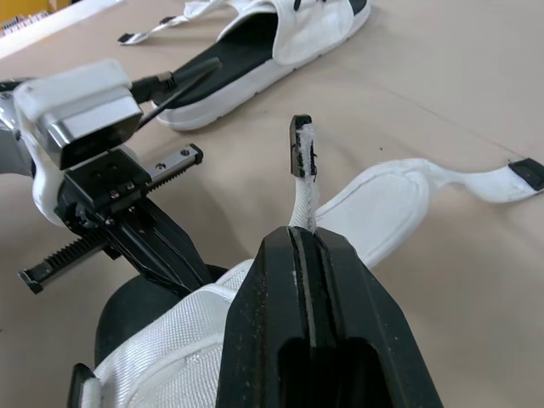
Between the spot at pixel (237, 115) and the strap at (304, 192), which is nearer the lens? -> the strap at (304, 192)
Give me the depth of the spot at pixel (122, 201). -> about 18.0 centimeters
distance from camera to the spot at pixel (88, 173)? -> about 17.8 centimeters
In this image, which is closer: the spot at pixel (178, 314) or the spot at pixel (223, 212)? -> the spot at pixel (178, 314)
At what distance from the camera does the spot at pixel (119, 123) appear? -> about 15.3 centimeters
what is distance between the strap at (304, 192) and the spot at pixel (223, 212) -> about 15.5 centimeters
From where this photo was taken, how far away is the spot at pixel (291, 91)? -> about 32.2 centimeters
